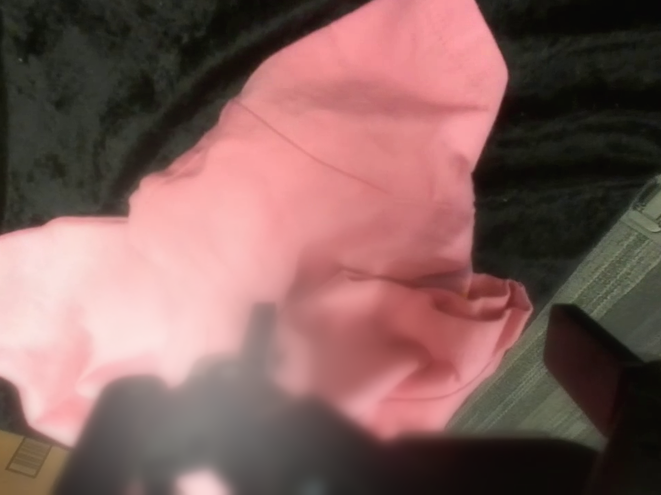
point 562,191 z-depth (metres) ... 0.209
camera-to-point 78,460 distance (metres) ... 0.085
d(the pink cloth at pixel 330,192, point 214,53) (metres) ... 0.067
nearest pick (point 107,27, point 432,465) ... point 432,465
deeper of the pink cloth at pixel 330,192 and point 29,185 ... point 29,185
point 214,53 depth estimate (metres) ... 0.181
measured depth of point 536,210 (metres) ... 0.213
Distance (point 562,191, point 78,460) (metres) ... 0.195
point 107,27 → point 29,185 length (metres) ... 0.071
